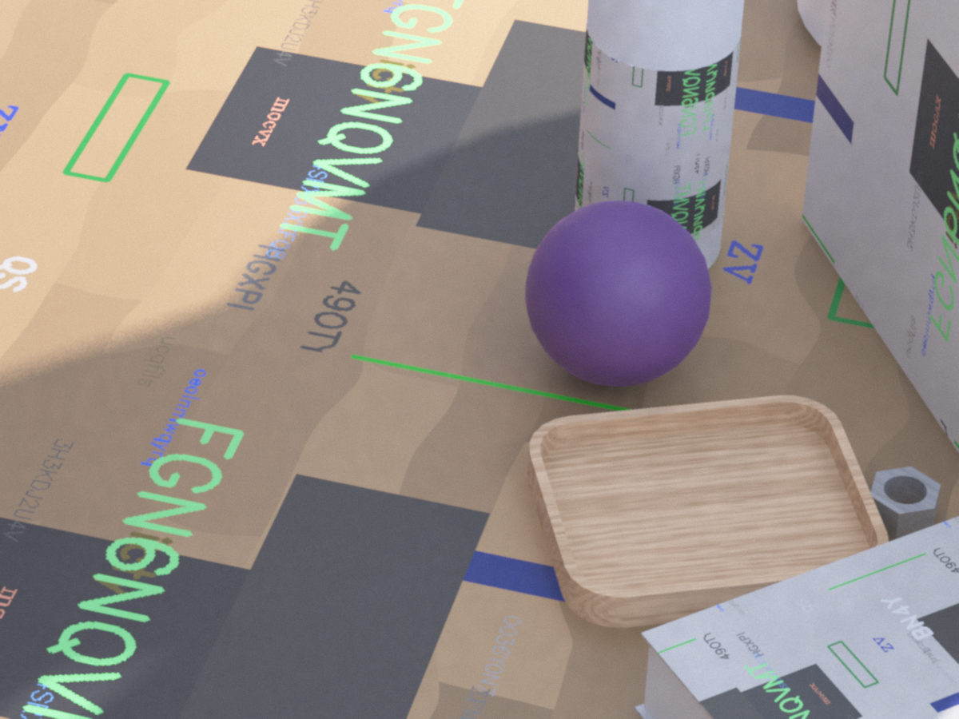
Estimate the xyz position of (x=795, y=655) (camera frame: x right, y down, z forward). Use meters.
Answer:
(0.085, 0.080, 0.939)

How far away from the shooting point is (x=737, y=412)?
3.442ft

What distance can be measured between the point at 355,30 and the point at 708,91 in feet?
0.628

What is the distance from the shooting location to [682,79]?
3.485ft

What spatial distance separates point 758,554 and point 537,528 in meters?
0.065

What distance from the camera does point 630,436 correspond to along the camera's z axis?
3.435 ft

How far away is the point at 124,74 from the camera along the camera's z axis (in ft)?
3.917

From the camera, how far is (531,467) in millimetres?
1026

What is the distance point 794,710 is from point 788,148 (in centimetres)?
30.0

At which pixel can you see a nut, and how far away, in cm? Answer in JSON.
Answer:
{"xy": [909, 492], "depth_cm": 103.1}

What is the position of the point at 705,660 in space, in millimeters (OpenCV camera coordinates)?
(61, 81, 936)

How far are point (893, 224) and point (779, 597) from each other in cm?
16.0

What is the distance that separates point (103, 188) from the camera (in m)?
1.143

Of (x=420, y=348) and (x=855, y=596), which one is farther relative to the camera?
(x=420, y=348)

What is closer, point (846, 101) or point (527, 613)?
point (527, 613)

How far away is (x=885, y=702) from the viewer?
0.926m

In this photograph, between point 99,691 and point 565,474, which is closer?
point 99,691

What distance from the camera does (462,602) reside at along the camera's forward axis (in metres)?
0.994

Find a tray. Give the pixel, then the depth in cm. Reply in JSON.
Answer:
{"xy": [695, 504], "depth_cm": 102.5}
